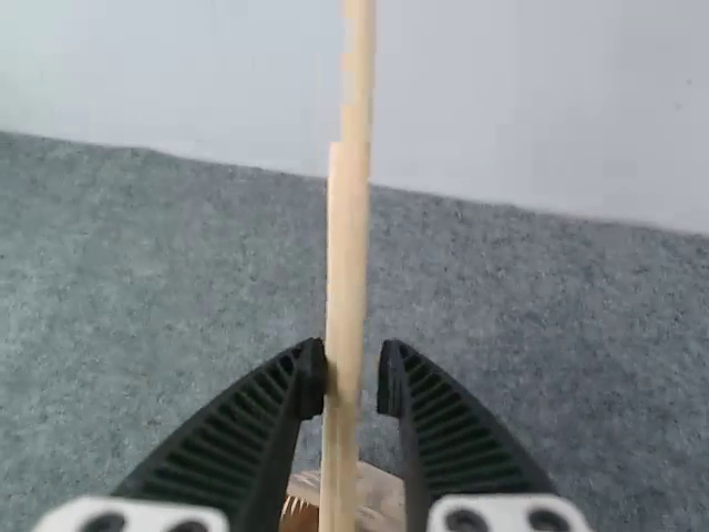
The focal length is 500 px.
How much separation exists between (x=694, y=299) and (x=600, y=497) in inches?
6.40

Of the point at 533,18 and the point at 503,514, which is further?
the point at 533,18

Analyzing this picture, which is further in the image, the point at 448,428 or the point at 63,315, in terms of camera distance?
the point at 63,315

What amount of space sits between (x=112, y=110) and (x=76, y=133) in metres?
0.06

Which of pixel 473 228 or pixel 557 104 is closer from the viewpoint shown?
pixel 557 104

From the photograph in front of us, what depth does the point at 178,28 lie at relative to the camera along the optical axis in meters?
0.34

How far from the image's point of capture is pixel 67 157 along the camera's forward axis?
445 mm

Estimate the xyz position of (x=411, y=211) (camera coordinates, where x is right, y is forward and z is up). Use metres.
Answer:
(0.038, 0.408, 0.045)

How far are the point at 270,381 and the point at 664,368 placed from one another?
0.32 meters

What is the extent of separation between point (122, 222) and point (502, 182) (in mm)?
305

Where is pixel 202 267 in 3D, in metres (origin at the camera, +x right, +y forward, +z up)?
(-0.124, 0.382, -0.001)

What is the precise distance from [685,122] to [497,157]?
0.386ft

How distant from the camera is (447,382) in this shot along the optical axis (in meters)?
0.11

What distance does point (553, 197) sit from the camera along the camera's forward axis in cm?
39.2

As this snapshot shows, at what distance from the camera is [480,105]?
338mm

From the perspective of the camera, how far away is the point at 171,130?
42.1 centimetres

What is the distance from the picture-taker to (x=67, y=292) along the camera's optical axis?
37.2 centimetres

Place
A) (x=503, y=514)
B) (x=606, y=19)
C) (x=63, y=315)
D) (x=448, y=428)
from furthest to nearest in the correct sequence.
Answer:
(x=63, y=315) → (x=606, y=19) → (x=448, y=428) → (x=503, y=514)

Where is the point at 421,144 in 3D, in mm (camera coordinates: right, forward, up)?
(42, 376, 92)

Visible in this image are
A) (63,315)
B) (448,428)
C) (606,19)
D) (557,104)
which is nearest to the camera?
(448,428)

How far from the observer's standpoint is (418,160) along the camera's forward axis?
1.279 feet

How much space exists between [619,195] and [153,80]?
0.36 metres

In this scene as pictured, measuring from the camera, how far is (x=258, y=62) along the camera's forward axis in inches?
13.64
